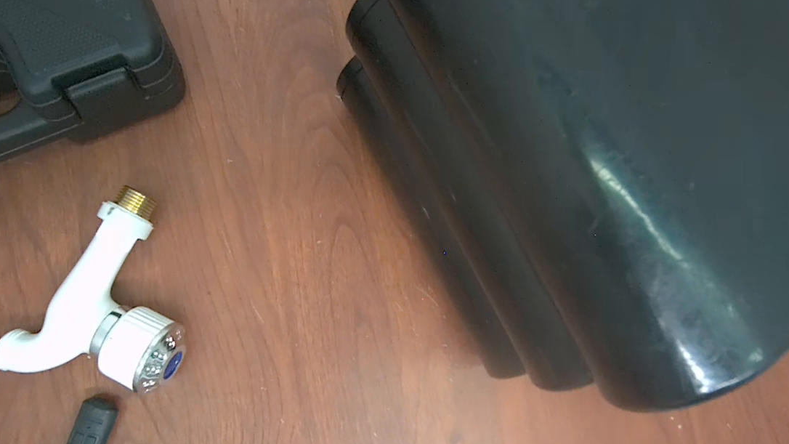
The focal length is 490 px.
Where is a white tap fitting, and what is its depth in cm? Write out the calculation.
Pixel: (132, 341)
Edges: (66, 278), (179, 364)
Apparent size = sqrt((179 - 66)^2 + (364 - 278)^2) = 142 px
Real size: about 7.3 cm
Depth = focal length * real size / apparent size = 490 * 7.3 / 142 = 25.2 cm
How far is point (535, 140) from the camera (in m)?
0.17
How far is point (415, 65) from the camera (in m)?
0.22
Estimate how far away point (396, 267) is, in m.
0.32
